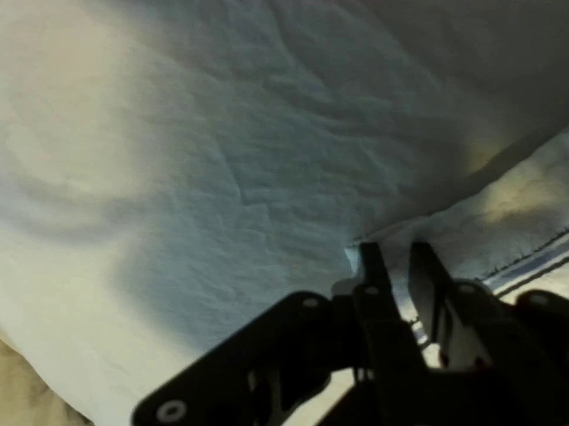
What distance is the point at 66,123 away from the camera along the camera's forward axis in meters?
0.168

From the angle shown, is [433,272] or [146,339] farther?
[146,339]

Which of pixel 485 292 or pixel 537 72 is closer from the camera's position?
pixel 485 292

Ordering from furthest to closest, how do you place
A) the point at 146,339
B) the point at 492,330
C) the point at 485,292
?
the point at 146,339, the point at 485,292, the point at 492,330

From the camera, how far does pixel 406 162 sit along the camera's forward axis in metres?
0.159

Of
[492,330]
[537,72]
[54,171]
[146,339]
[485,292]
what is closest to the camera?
[492,330]

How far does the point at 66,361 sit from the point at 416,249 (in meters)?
0.198

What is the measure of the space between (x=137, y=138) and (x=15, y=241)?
0.085 metres

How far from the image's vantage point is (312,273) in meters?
0.182

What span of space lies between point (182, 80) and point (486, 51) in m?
0.106

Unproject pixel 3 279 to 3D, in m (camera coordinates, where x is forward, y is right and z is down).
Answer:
(0.223, -0.135, 0.032)

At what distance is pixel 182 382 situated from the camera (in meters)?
0.092

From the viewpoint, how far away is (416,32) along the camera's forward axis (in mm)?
143

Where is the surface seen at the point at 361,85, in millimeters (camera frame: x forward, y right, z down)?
(150, 27, -45)

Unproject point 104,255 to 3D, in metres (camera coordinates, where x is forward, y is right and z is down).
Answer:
(0.194, -0.077, 0.019)

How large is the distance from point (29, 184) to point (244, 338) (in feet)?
0.422

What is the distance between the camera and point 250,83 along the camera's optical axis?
15.3cm

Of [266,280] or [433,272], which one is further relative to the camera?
[266,280]

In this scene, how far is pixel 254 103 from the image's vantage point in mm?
155

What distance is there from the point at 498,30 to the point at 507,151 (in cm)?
4.3

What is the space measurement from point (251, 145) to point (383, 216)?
5.8 centimetres

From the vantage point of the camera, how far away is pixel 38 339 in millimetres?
241

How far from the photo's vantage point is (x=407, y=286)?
0.173m
